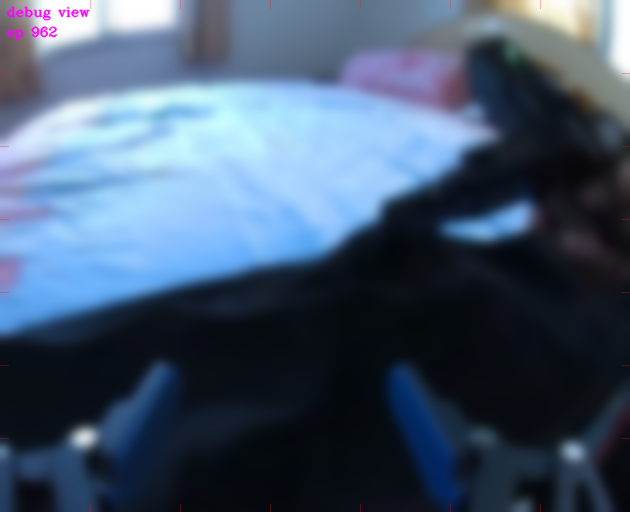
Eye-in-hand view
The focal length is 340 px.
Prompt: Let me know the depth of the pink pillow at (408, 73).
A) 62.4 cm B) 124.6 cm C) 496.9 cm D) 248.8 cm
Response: B)

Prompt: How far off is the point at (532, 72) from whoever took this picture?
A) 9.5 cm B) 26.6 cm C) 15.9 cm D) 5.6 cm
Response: C)

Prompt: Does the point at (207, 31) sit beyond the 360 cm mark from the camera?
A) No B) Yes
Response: A)

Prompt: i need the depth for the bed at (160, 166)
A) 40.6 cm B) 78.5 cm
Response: A)

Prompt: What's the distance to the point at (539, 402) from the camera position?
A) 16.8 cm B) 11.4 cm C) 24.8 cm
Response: A)

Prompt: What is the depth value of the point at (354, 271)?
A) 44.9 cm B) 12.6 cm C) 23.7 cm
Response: C)

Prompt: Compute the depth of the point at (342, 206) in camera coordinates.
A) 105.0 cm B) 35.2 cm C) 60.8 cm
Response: B)

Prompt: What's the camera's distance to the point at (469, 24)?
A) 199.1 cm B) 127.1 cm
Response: B)

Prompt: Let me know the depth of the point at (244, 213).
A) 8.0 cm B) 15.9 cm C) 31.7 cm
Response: C)

